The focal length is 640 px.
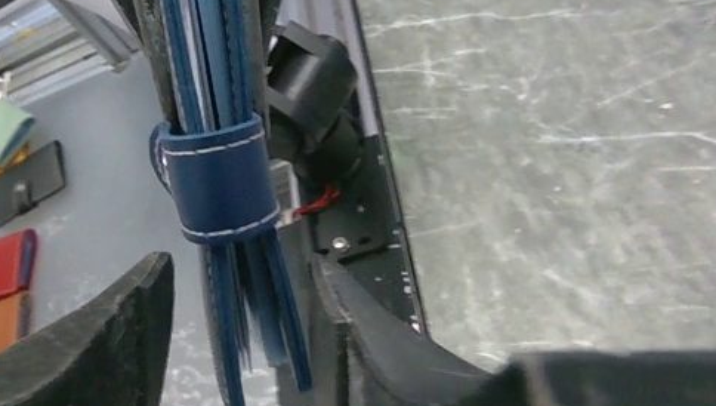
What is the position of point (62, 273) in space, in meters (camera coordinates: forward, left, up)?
(0.636, 0.308, -0.074)

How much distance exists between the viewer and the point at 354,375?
0.263ft

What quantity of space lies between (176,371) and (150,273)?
17.61 inches

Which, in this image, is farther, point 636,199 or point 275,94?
point 636,199

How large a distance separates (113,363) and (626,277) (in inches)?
17.22

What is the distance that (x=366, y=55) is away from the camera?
0.649m

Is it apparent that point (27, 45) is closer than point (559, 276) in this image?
No

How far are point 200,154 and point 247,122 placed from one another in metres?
0.011

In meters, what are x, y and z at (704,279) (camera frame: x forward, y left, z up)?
(0.452, -0.222, -0.049)

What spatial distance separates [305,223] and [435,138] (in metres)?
0.135

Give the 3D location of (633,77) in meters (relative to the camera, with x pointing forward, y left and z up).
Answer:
(0.541, -0.216, 0.100)

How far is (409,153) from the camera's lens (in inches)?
22.59

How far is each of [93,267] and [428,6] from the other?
16.84 inches

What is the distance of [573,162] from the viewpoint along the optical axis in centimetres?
52.2

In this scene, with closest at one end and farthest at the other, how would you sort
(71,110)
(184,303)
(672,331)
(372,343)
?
(372,343), (672,331), (184,303), (71,110)

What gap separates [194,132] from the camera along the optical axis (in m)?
0.122

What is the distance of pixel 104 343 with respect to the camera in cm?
8.7

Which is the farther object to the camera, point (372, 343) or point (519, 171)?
point (519, 171)

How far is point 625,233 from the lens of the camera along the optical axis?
48.2 centimetres

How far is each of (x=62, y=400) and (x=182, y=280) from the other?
1.747ft

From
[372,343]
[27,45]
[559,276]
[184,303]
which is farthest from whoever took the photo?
[27,45]

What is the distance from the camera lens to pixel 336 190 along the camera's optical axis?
0.563 meters

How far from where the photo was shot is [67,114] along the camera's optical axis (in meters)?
0.765
